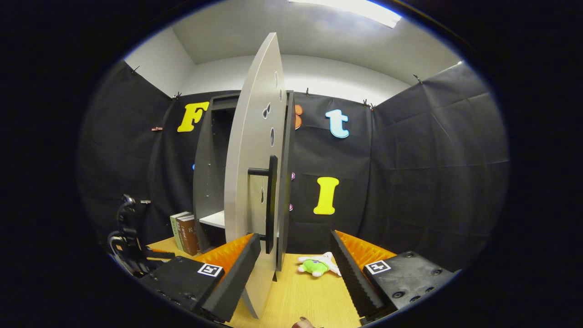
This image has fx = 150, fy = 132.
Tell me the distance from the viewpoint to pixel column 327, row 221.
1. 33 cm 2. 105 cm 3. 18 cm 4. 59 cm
2
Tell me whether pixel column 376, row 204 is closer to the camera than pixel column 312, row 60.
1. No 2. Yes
2
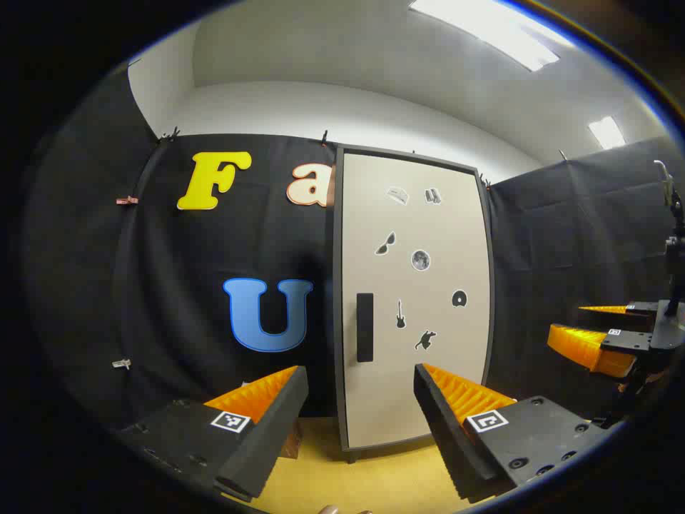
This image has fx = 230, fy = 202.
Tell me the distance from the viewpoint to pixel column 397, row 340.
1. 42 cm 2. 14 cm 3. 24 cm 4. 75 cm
1
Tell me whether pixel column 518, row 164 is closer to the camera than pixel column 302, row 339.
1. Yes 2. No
2
